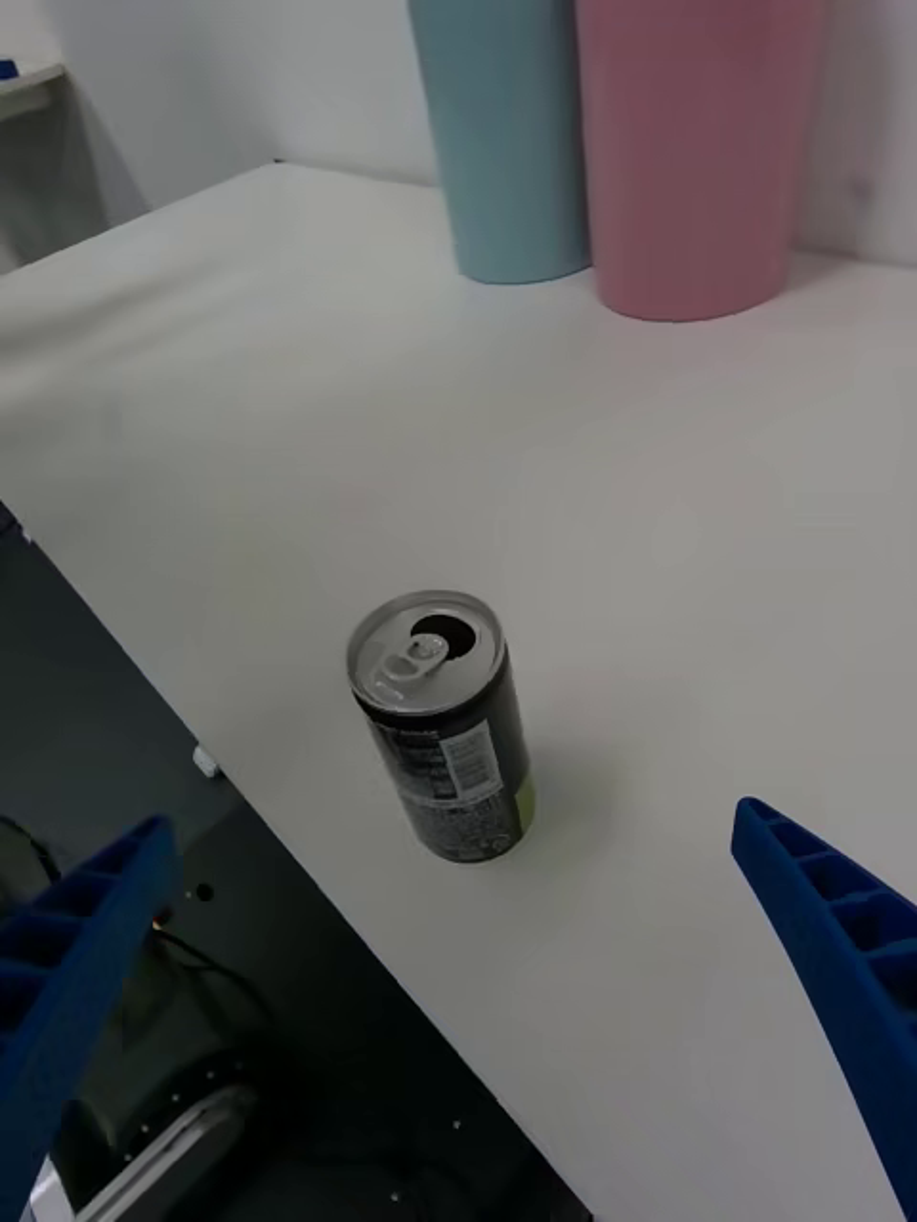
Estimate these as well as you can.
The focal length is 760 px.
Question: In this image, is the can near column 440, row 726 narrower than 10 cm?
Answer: Yes

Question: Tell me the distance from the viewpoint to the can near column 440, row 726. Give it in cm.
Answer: 23.1 cm

